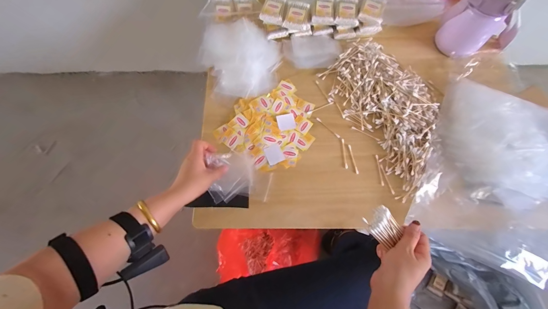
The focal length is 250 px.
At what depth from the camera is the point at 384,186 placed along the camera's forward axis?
1.791ft

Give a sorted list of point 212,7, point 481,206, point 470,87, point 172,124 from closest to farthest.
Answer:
point 481,206
point 470,87
point 212,7
point 172,124

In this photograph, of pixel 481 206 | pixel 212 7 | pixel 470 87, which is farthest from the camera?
pixel 212 7

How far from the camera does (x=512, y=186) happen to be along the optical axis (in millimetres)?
508

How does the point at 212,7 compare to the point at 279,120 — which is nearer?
the point at 279,120

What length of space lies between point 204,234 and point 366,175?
0.759 meters

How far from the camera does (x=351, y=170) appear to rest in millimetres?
561

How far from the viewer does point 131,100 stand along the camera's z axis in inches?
49.55

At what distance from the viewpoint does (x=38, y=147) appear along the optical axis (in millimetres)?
1105

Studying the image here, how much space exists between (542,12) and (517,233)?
1.611 m

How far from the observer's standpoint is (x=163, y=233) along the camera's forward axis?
0.963m

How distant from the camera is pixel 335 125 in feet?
1.963

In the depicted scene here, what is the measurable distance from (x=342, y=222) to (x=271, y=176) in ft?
0.598

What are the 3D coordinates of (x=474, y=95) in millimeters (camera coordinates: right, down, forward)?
(470, -138, 585)

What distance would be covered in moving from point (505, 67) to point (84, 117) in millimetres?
1583

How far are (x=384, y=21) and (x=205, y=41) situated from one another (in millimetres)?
495

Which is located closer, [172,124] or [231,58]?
[231,58]

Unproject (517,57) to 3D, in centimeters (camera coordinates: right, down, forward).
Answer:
(148.2, -58.8, 152.2)

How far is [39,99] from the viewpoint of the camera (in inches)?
47.03

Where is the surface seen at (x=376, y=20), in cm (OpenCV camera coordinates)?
(25.4, -33.1, 61.8)

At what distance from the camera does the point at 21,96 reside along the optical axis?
1.198m

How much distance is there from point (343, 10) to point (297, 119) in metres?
0.290

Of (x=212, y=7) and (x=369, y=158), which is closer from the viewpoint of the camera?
(x=369, y=158)
